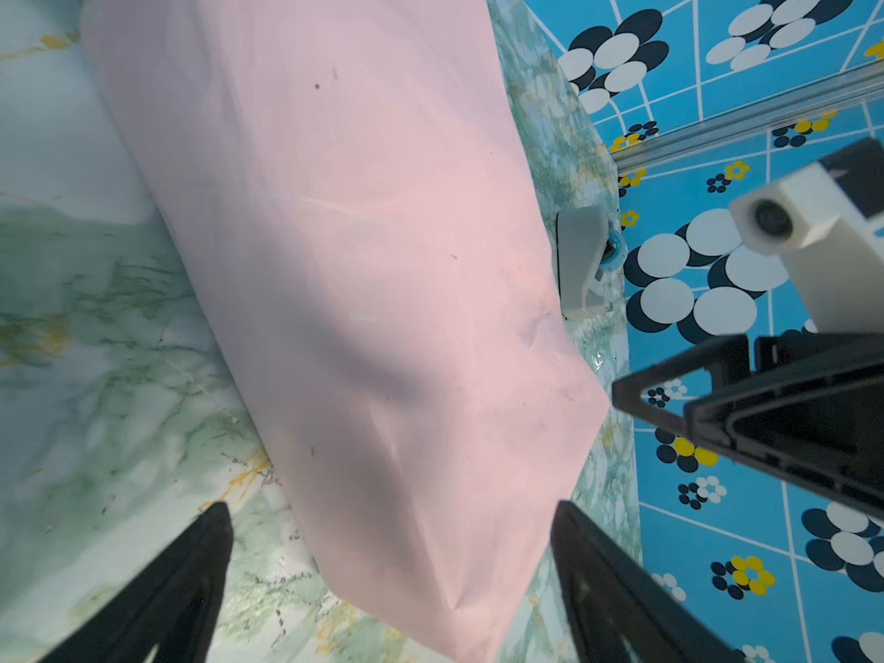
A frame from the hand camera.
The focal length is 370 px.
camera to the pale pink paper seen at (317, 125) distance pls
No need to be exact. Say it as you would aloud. Ten centimetres.
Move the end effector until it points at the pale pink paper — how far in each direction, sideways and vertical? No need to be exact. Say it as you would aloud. Left: two centimetres, then up: eight centimetres.
